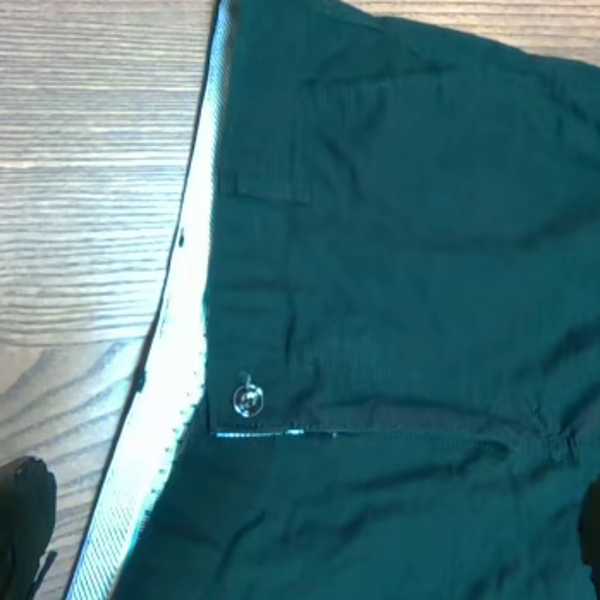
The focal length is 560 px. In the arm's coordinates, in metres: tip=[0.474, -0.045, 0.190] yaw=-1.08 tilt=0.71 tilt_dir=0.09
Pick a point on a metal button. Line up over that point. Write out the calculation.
Metal button: pixel (248, 394)
Where the gripper would land: (192, 429)
Offset right in the image ~ 0.026 m
Offset up in the image ~ 0.017 m
Image right, in the arm's axes = (cos(yaw), sin(yaw)) = (cos(-1.08), sin(-1.08)) = (0.471, -0.882)
Image up, in the arm's axes = (-sin(yaw), cos(yaw)) = (0.882, 0.471)
Move = offset right * image right + offset up * image up = 0.026 * (0.471, -0.882) + 0.017 * (0.882, 0.471) = (0.027, -0.015) m
Goal = tip + move = (0.474, -0.045) + (0.027, -0.015) = (0.501, -0.060) m
Distance to move = sqrt(0.027**2 + (-0.015)**2) = 0.031 m
Lined up before the move (within 0.02 m)? 0.031 >= 0.02, so no
